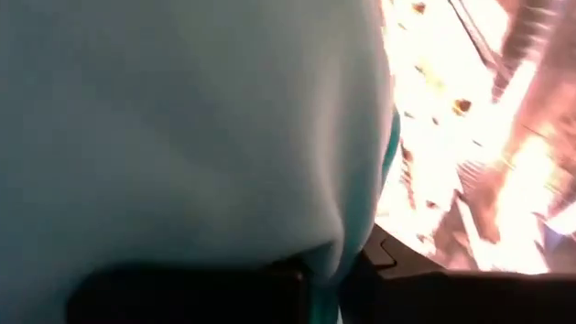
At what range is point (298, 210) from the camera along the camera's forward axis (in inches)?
2.53

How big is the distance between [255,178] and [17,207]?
4.3 cm

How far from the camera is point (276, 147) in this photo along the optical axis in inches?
2.49

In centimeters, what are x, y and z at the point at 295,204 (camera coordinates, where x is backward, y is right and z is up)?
(-6.4, 0.2, -0.9)

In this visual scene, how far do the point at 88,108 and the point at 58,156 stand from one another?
0.035 feet

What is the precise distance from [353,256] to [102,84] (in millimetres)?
65

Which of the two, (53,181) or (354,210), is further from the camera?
(354,210)

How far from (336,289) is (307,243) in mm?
20

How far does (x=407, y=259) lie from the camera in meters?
0.062

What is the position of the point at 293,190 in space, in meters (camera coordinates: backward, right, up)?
(-0.064, 0.001, -0.006)

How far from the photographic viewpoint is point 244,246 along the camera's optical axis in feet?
0.215

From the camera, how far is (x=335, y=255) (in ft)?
0.226

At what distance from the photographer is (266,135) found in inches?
2.48

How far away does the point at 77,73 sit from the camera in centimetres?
5.7

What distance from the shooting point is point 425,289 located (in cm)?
4.1

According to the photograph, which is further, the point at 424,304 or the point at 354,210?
the point at 354,210

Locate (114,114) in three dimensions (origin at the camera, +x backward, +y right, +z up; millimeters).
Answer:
(-60, -35, 10)

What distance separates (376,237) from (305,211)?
0.068 feet

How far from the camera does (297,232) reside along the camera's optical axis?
65 mm

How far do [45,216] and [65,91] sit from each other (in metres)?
0.024
